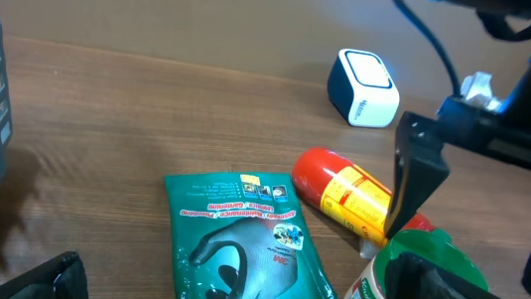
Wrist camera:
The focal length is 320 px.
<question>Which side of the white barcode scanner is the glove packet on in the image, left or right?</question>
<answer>Left.</answer>
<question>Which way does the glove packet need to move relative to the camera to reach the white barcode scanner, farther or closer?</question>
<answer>Farther.</answer>
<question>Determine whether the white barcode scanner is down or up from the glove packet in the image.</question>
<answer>Up.</answer>
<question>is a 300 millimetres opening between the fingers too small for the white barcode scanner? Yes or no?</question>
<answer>No.</answer>
